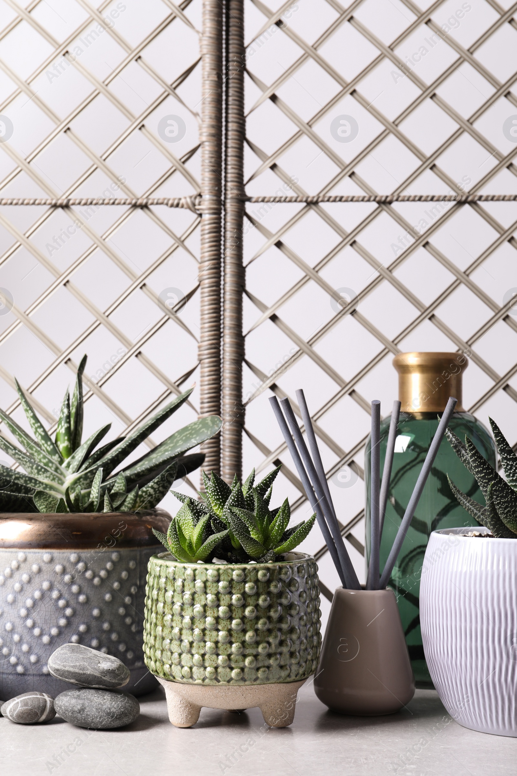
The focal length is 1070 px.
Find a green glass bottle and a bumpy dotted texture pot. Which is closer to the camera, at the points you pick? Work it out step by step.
Green glass bottle: pixel (436, 493), depth ≈ 77.8 cm
Bumpy dotted texture pot: pixel (232, 621), depth ≈ 64.2 cm
Compare the depths: 64.2 < 77.8
Answer: bumpy dotted texture pot
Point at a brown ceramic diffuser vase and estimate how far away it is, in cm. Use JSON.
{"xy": [364, 656], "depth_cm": 69.3}
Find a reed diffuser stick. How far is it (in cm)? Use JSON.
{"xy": [418, 491], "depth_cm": 72.0}
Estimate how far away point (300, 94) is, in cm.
90.5
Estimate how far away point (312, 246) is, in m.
0.935
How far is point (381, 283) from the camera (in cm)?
88.0
